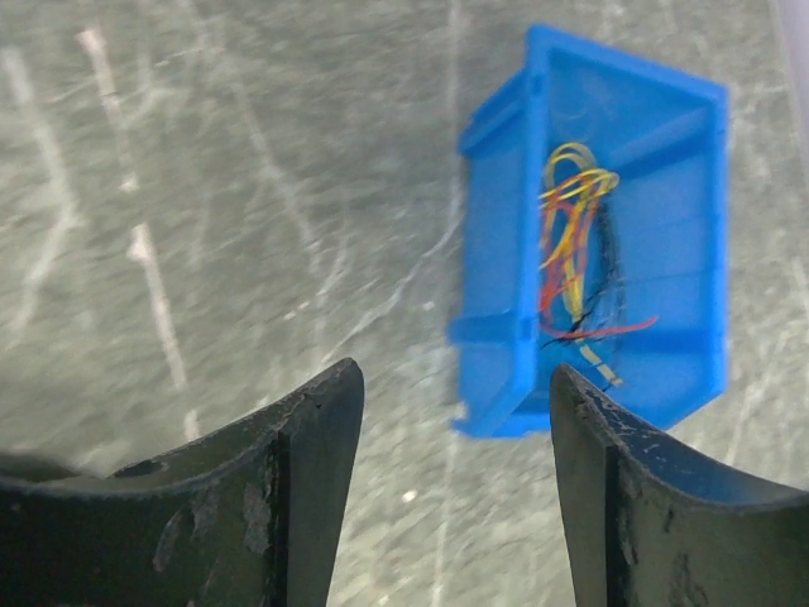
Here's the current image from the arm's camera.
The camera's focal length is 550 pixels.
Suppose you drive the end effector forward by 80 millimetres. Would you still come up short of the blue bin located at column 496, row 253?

Yes.

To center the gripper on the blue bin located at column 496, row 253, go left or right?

Right.

